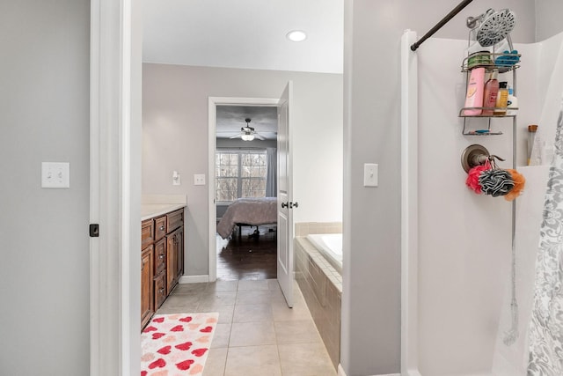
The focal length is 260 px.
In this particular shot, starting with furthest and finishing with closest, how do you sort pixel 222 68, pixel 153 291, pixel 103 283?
pixel 222 68 > pixel 153 291 > pixel 103 283

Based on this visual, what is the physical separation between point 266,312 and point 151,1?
2.73m

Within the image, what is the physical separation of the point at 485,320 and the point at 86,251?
1.95 meters

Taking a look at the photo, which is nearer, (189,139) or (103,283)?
(103,283)

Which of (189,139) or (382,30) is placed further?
(189,139)

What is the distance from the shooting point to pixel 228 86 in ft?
10.3

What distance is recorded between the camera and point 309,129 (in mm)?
3271

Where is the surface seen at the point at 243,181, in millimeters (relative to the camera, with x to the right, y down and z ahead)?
(-1133, -182, 7750)

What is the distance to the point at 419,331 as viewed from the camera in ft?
4.36

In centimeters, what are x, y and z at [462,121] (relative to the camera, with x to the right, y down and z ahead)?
(94, -34, 136)

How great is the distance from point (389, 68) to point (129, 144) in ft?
4.40

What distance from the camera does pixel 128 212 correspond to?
45.8 inches

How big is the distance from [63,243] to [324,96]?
116 inches

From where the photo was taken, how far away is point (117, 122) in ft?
3.57

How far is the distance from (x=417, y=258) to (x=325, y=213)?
6.49ft

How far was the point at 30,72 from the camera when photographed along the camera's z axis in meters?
1.11

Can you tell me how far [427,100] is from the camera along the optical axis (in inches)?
52.7

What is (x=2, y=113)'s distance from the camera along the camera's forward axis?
1094 millimetres

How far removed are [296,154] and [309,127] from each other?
14.9 inches

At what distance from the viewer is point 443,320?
1.34m

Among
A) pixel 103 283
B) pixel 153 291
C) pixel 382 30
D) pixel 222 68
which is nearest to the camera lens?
pixel 103 283

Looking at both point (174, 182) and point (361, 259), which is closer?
point (361, 259)

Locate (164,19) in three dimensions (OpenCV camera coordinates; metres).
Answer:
(-1.01, -1.45, 2.26)
